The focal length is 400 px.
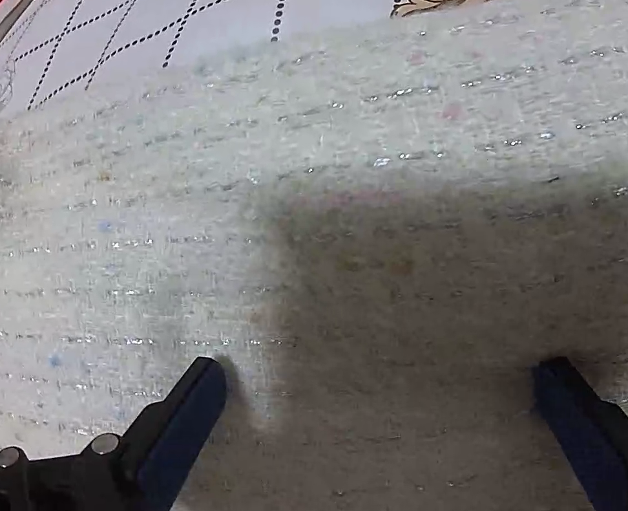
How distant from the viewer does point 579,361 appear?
0.321 ft

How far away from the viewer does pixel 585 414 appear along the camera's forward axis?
0.070m

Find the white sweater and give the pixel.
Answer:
[376, 209]

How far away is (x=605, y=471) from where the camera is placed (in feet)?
0.183

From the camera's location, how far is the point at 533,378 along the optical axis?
3.92 inches
